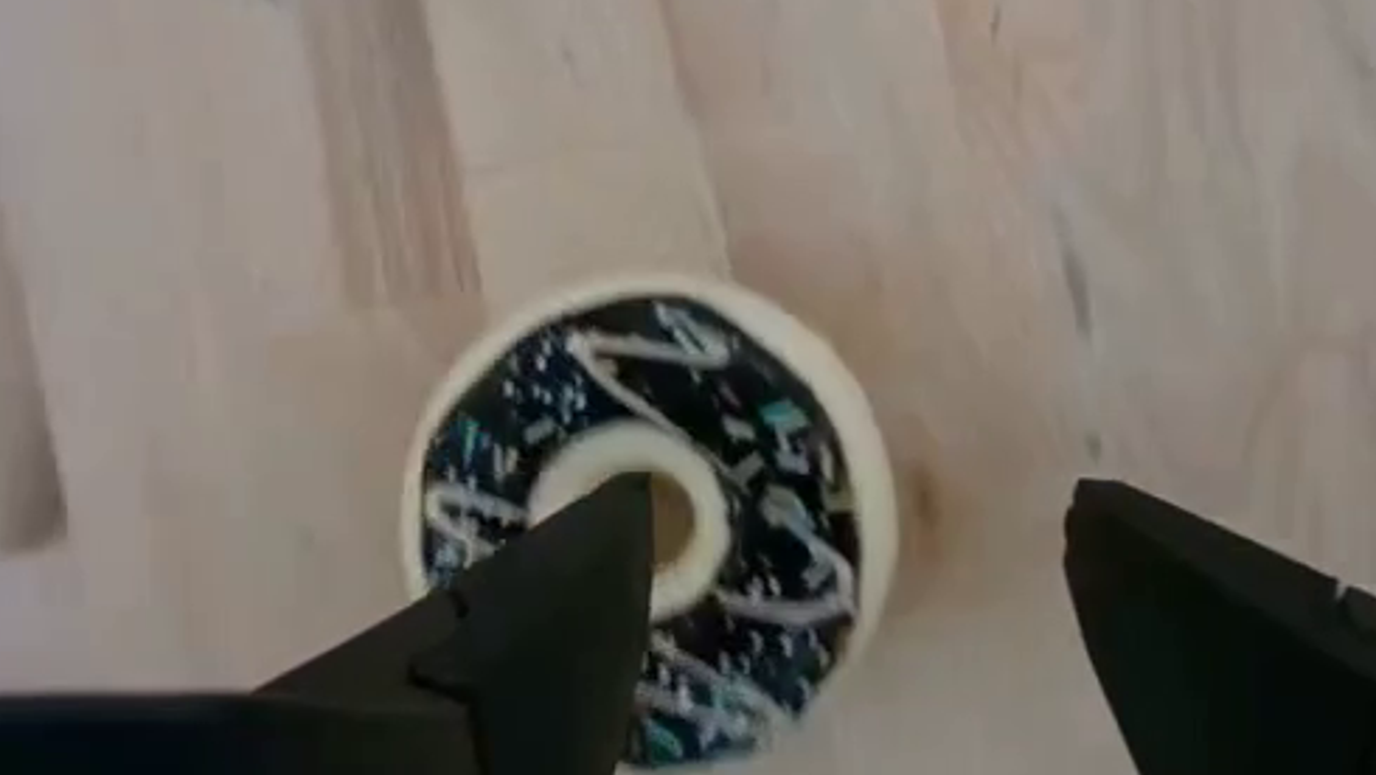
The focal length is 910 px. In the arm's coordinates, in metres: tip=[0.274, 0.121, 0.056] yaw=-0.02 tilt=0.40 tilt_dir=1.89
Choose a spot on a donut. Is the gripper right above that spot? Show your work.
Donut: pixel (655, 374)
Going straight down, the gripper lands at: (866, 475)
Gap right in the image ≈ -0.033 m
Gap up in the image ≈ 0.015 m
Image right, in the arm's axes = (cos(yaw), sin(yaw)) = (cos(-0.02), sin(-0.02)) = (1.000, -0.020)
Image up, in the arm's axes = (-sin(yaw), cos(yaw)) = (0.020, 1.000)
Move = gap right × image right + gap up × image up = -0.033 × (1.000, -0.020) + 0.015 × (0.020, 1.000) = (-0.033, 0.016) m
Goal = tip + move = (0.274, 0.121) + (-0.033, 0.016) = (0.241, 0.137) m
Distance to move = √((-0.033)² + 0.016²) = 0.037 m
Lined up (within 0.02 m)? 0.037 ≥ 0.02, so no
